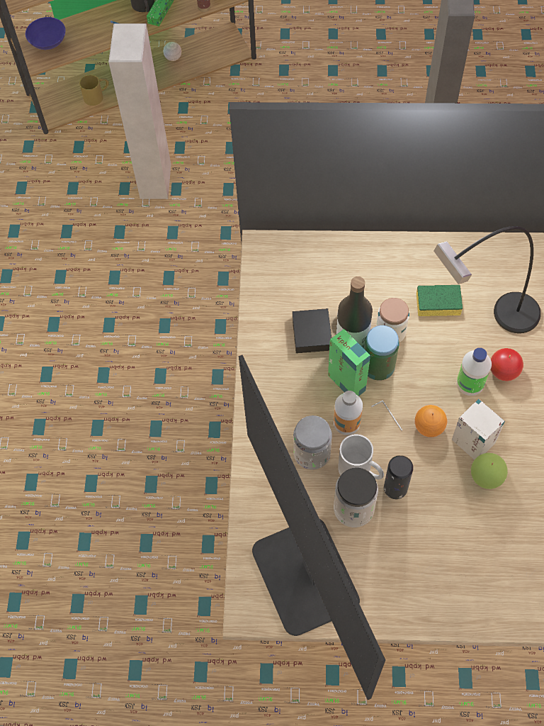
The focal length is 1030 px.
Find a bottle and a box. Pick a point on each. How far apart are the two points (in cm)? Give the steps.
Bottle: at (474, 372), depth ≈ 228.5 cm
Box: at (477, 429), depth ≈ 220.6 cm
Difference in the image plane ≈ 12.2 cm
Depth difference = 228.5 − 220.6 = 7.9 cm
Total distance = √(difference in the image plane² + depth difference²) = √(12.2² + 7.9²) = 14.5 cm
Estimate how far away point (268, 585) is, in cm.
217.9
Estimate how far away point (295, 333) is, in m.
2.43
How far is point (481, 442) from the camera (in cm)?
221.6
